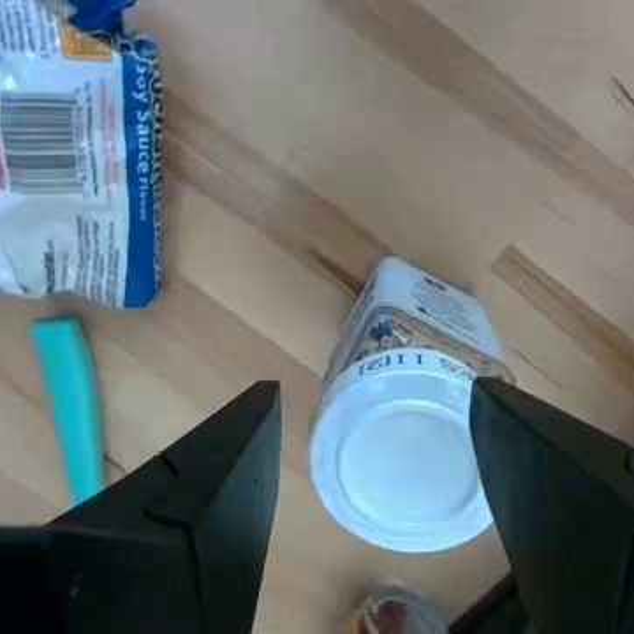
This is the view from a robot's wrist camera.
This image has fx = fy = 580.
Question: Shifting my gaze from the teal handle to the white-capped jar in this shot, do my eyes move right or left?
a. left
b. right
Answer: b

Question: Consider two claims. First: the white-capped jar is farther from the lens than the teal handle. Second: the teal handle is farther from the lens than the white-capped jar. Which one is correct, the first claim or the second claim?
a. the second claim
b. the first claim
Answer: a

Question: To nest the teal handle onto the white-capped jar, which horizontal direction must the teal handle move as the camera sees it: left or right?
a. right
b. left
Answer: a

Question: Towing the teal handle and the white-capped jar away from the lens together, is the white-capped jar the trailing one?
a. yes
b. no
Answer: a

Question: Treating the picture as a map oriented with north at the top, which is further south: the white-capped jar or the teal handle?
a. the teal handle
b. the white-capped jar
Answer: b

